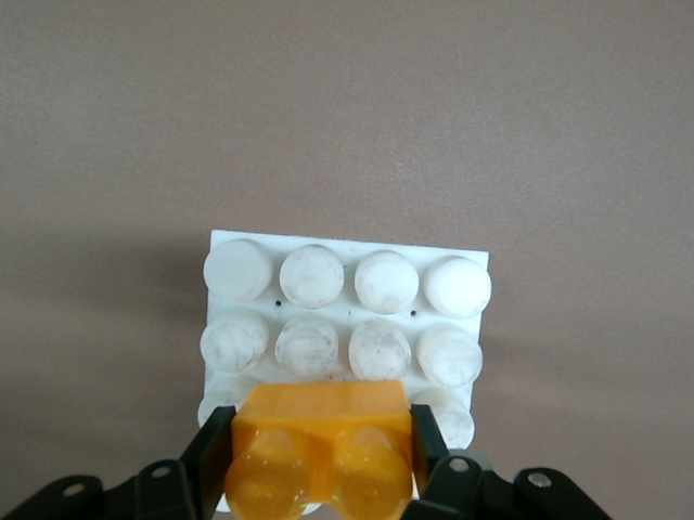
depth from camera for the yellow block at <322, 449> 136 millimetres
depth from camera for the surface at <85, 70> 185 millimetres
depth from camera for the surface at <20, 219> 191 millimetres
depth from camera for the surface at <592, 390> 208 millimetres
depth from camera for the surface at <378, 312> 182 millimetres
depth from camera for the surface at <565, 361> 206 millimetres
